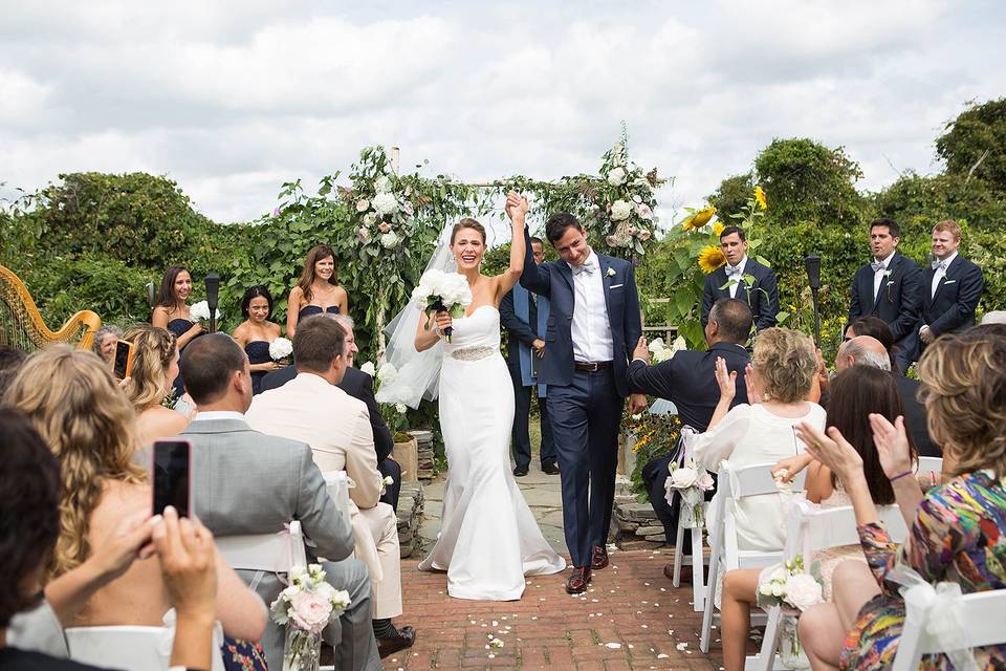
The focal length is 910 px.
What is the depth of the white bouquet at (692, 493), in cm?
487.9
